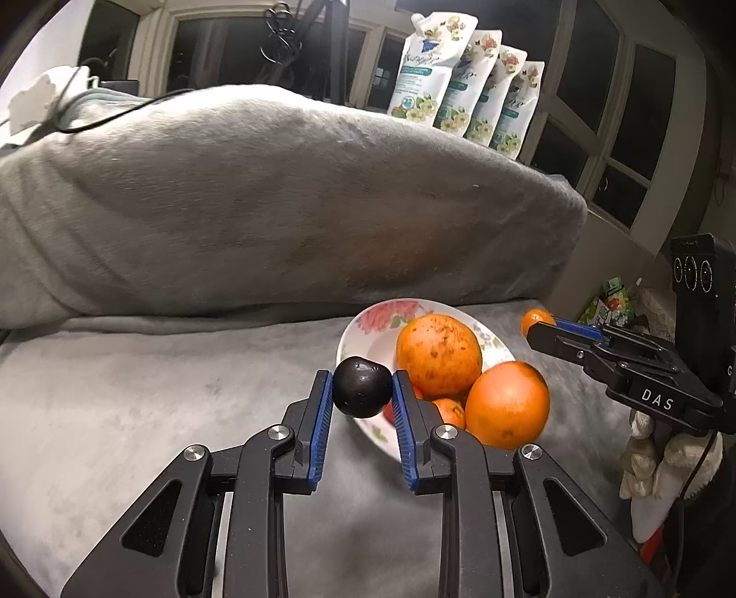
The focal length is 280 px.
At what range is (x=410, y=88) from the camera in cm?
32.5

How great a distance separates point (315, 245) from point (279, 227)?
0.033 m

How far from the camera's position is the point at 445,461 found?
0.070 m

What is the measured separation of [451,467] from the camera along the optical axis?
6.6 cm

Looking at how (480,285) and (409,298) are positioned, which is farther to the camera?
(480,285)

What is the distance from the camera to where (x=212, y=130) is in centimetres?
13.7

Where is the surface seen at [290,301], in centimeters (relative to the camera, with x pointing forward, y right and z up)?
(25.4, -6.6, 0.4)

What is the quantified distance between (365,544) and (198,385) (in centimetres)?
17.1

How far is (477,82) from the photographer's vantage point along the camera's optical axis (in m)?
0.309

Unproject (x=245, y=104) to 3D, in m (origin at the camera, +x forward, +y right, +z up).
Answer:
(0.143, -0.079, 0.136)

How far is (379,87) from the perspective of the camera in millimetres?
753

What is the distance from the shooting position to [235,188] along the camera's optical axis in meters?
0.163

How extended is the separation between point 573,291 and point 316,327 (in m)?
0.577

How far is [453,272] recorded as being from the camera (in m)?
0.313

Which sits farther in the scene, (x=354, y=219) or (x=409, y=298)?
(x=409, y=298)

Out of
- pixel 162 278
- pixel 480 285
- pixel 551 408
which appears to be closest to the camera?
pixel 162 278

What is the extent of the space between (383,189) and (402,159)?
0.094 ft

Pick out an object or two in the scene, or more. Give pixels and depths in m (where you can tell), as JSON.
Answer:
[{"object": "flowered plate", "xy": [368, 318], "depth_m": 0.255}, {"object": "red fruit", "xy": [388, 413]}, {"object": "small mandarin", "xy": [448, 412], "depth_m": 0.188}, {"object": "dark plum", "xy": [362, 388], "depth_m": 0.109}]
